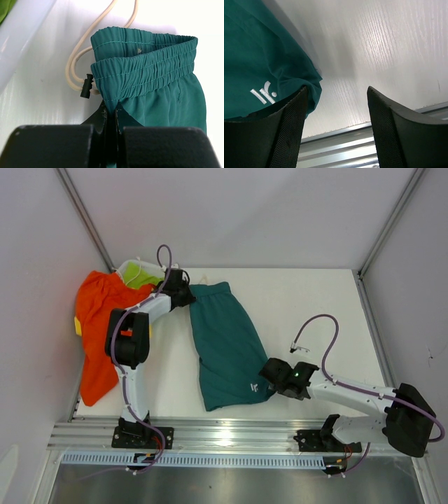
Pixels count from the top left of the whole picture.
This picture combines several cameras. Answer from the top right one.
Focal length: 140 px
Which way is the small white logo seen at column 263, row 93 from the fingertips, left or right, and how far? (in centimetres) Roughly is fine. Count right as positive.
-11
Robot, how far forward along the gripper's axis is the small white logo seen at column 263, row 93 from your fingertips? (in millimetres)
27
